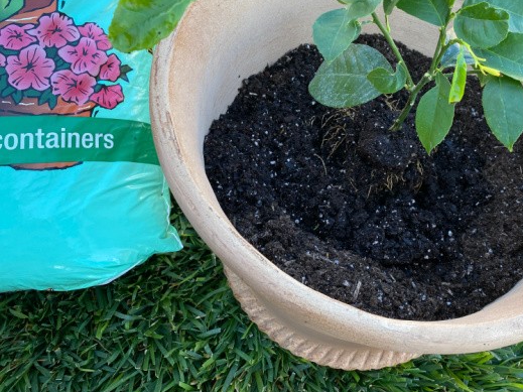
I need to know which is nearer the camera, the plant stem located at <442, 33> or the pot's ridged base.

plant stem

